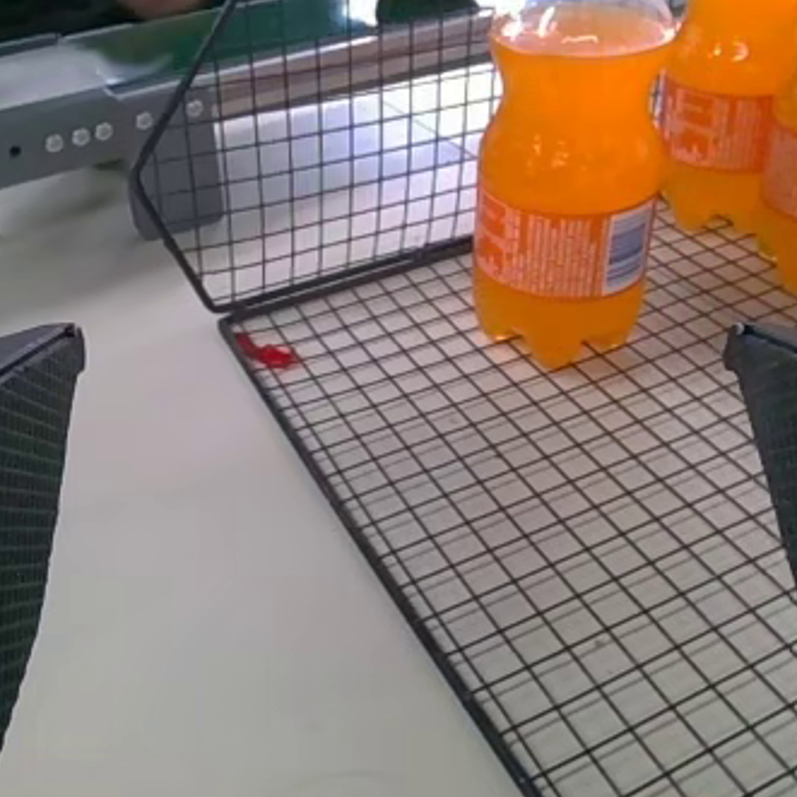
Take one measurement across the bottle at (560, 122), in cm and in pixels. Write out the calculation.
Actual span ≈ 5.2 cm
Edges: (494, 118), (655, 130)
Span in the image = √((655 - 494)² + (130 - 118)²) = 161 px
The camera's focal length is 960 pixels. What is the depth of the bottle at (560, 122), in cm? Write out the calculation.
Depth = focal length × actual span / span in the image = 960 × 5.2 / 161 = 31.0 cm
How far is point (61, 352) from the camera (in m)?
0.093
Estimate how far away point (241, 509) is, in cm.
30.0
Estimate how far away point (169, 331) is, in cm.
39.1
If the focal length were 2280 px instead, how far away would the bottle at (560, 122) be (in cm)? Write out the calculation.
Depth = focal length × actual span / span in the image = 2280 × 5.2 / 161 = 73.6 cm
